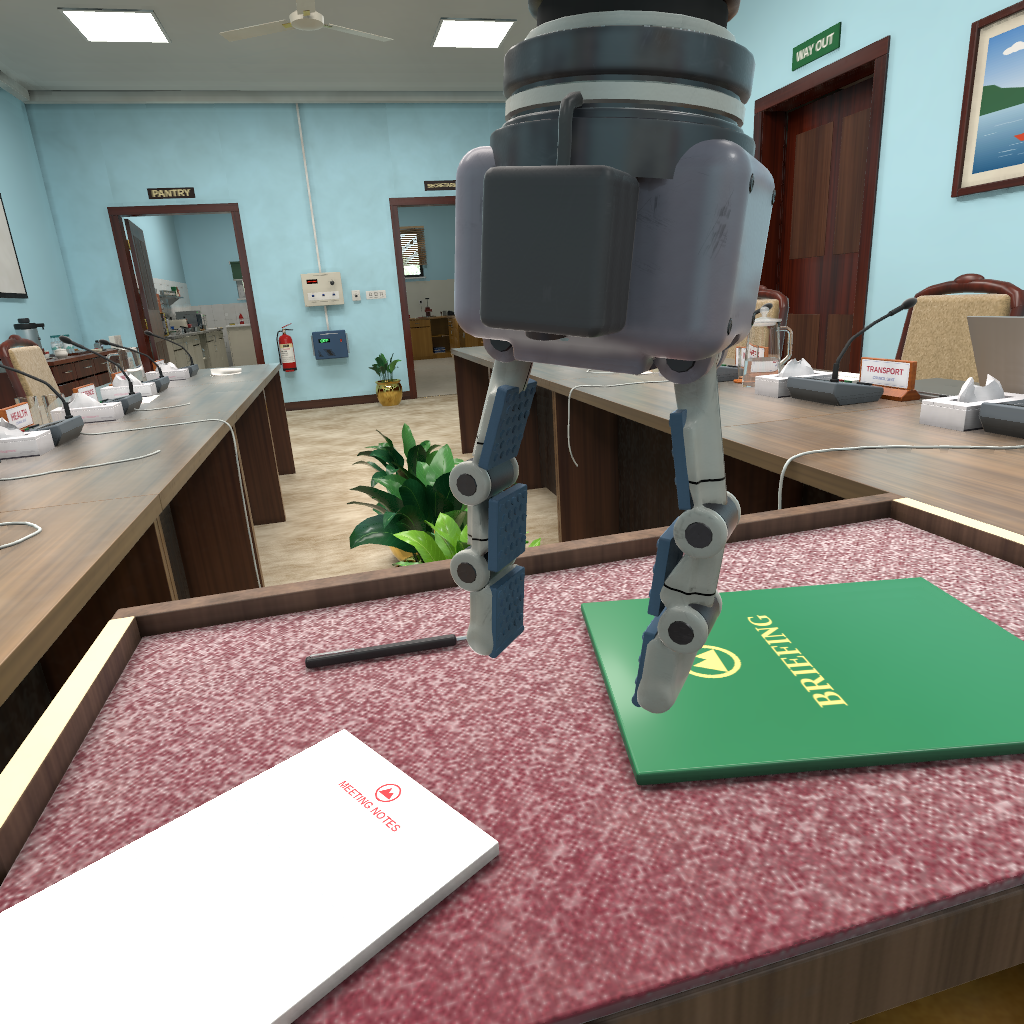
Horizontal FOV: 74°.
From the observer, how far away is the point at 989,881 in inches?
12.45

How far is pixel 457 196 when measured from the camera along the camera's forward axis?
0.184 meters

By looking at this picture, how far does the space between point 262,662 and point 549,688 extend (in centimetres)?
24.1

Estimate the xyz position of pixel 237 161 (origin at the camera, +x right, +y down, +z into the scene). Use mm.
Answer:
(-2813, -3592, 6974)

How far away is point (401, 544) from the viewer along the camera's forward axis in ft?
6.868

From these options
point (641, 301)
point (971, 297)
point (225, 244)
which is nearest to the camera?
point (641, 301)

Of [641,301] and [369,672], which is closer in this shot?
[641,301]

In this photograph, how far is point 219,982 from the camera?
0.284 m

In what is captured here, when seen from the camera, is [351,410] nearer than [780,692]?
No

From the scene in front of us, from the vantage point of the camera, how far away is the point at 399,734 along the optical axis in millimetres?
453

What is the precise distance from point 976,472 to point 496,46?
20.953 ft

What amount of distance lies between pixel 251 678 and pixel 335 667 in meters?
0.065

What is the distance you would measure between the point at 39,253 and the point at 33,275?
344 millimetres

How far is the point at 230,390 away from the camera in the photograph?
10.034ft

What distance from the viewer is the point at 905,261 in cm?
345.1

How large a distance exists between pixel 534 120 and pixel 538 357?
57 millimetres

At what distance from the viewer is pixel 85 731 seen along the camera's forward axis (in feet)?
1.570

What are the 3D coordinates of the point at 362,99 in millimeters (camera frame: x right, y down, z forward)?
(-1543, -4256, 7021)

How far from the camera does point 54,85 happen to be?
6269 millimetres

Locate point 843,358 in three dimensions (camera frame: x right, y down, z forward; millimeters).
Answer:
(2050, -949, 4207)

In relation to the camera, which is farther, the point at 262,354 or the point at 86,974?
the point at 262,354

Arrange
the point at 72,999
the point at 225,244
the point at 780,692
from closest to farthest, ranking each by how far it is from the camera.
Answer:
the point at 72,999, the point at 780,692, the point at 225,244

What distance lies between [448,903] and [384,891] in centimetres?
3.1
